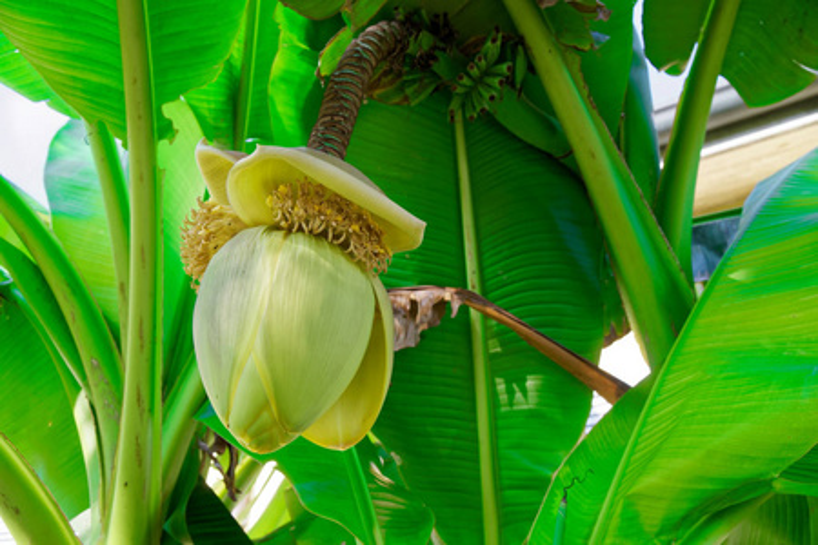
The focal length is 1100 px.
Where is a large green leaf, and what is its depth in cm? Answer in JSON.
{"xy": [82, 215], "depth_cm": 129.6}
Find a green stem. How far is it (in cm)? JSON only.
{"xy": [113, 208], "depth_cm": 115.0}
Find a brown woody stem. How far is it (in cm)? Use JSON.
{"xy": [526, 335], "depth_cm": 94.5}
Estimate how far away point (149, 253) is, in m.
0.983
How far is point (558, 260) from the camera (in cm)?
106.5
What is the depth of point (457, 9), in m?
1.083
